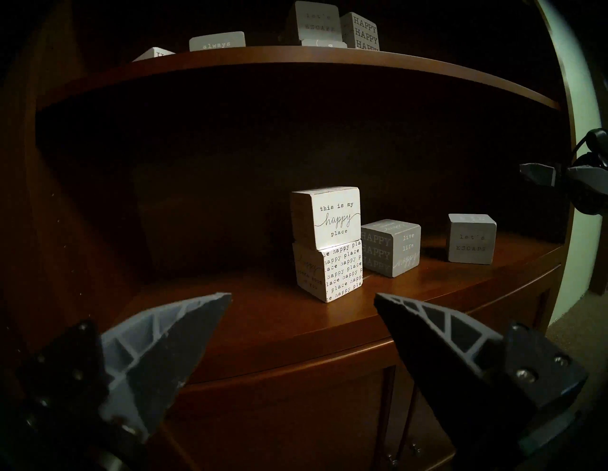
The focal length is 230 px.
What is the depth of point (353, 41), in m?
0.349
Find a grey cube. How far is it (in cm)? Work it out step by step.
Pixel: (472, 239)
Edges: (448, 237), (495, 240)
Span in pixels = sqrt((495 - 448)^2 + (240 - 237)^2) = 47 px
True span: about 8.0 cm
Depth = focal length * true span / span in pixels = 230 * 8.0 / 47 = 39.1 cm
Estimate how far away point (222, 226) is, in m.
0.502
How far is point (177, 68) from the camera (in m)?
0.185
